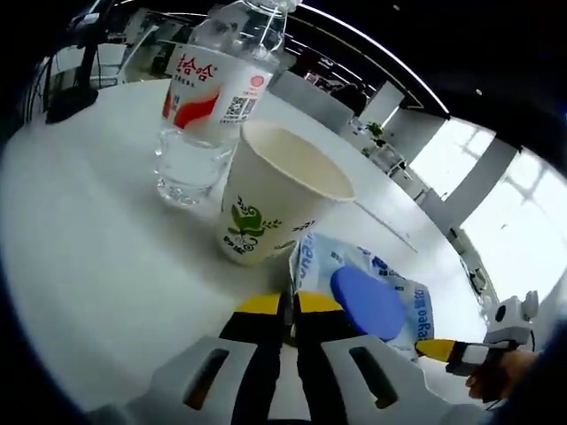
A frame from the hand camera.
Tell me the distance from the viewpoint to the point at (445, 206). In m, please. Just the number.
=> 1.105
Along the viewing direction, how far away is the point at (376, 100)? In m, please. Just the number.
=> 4.235
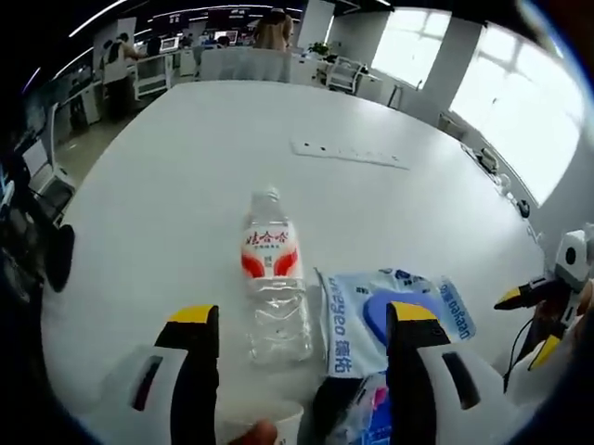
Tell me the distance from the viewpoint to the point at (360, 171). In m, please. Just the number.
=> 0.355
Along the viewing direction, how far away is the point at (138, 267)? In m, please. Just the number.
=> 0.157
